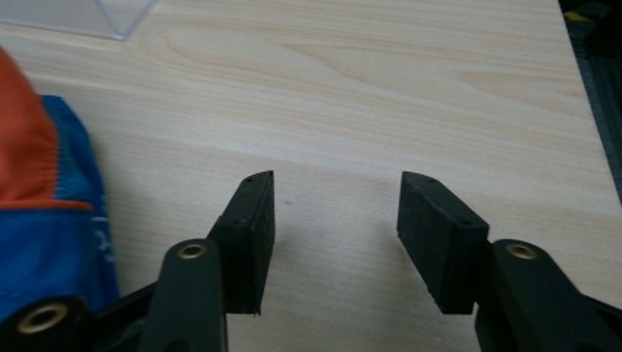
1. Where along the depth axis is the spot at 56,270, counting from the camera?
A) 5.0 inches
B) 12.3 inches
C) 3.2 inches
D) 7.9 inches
C
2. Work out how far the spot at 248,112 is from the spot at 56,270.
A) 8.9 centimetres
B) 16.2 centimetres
A
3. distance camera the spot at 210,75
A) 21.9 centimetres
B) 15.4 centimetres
B
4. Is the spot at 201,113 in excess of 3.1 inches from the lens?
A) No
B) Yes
B
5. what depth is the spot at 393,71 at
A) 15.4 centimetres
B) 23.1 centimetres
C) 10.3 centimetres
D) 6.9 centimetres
A
